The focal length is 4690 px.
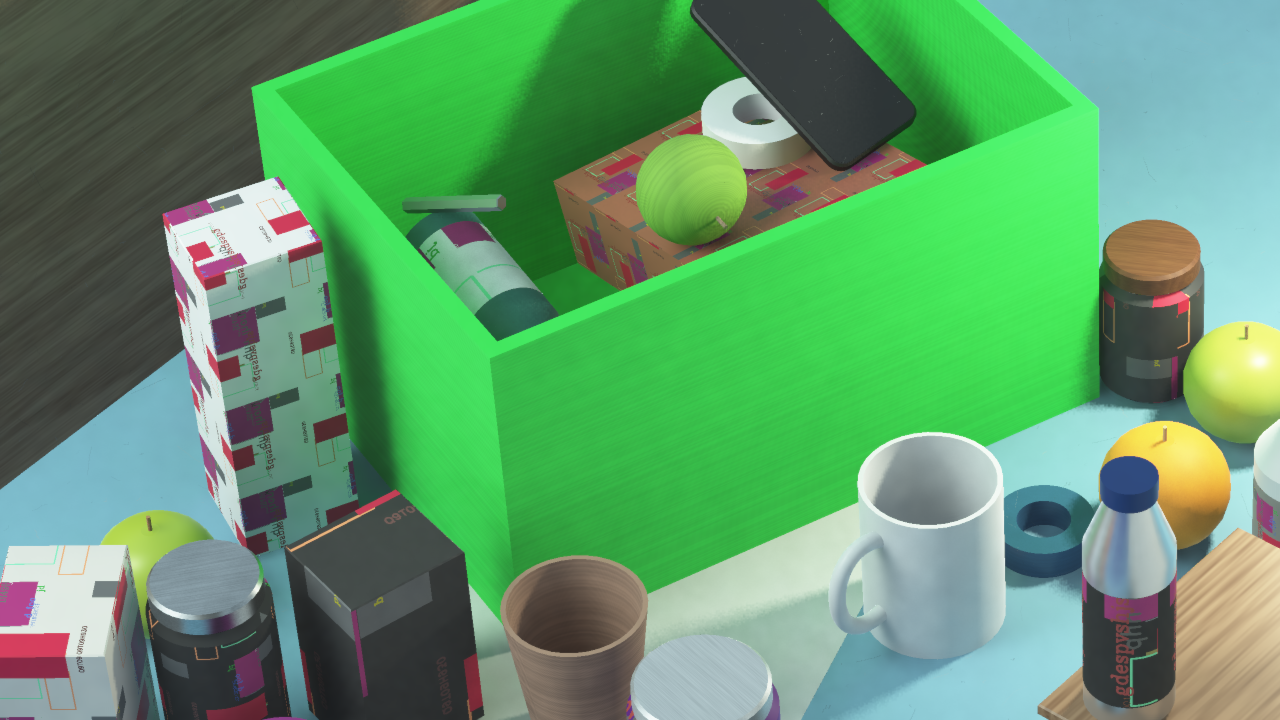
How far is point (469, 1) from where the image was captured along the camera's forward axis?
336.7 centimetres

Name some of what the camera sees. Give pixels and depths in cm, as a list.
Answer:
- box [262, 364]: 270.7 cm

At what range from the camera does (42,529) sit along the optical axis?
2.82 meters

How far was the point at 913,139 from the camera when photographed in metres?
2.93

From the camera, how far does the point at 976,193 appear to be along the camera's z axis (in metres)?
2.70

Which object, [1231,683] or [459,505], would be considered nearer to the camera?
[1231,683]

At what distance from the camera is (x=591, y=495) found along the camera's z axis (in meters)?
2.67

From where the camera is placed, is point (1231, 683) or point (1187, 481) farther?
point (1187, 481)

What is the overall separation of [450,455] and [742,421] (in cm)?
16.9

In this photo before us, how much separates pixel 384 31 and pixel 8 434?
1.325 ft

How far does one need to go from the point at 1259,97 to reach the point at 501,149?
1.716 ft

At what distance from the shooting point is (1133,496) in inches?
94.36

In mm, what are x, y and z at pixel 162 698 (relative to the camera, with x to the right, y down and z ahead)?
(-265, 188, 2605)

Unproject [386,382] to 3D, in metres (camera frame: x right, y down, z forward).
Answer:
(-0.149, 0.013, 2.759)

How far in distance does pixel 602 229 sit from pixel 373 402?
0.582 ft

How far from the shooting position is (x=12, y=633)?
253.2cm

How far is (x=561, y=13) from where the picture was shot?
112.52 inches

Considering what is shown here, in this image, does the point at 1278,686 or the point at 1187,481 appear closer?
the point at 1278,686
